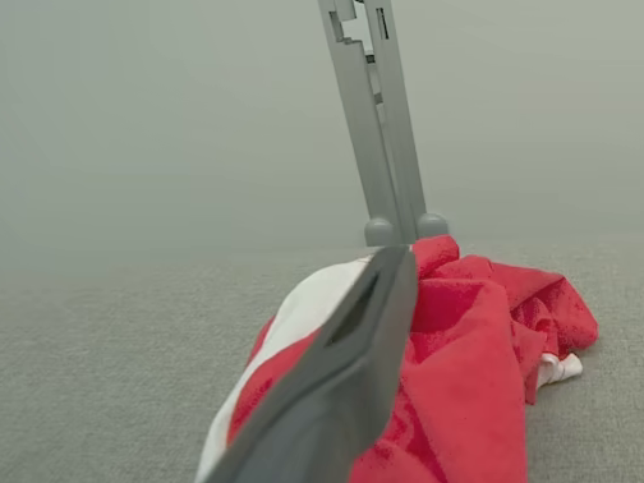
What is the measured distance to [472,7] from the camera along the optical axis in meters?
0.679

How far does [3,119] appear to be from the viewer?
94.2 centimetres

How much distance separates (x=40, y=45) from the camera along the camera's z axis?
874mm

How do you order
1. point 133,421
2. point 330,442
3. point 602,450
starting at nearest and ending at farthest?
point 330,442 → point 602,450 → point 133,421

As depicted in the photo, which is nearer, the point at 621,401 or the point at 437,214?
the point at 621,401

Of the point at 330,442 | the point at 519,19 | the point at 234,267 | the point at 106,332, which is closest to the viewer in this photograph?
the point at 330,442

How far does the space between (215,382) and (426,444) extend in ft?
0.673

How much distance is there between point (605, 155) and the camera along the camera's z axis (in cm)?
70.3

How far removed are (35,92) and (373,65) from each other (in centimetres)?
43.3

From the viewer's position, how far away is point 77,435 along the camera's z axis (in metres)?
0.361

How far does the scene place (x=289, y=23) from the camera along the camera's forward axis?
76.0 cm

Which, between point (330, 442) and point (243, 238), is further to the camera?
point (243, 238)

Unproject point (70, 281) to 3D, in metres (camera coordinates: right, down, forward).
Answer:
(-0.182, 0.030, 0.555)

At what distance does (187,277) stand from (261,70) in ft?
1.212

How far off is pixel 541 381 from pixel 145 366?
0.226 meters

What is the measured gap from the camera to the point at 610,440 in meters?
0.253

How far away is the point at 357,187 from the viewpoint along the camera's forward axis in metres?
0.831

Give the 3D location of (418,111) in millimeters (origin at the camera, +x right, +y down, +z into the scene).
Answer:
(113, -156, 759)

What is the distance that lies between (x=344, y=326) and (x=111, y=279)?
1.548ft

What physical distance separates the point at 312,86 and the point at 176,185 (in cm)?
23.9

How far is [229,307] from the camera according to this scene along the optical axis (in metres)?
0.447

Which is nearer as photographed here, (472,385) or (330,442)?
(330,442)

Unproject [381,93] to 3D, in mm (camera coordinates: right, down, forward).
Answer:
(70, -177, 766)
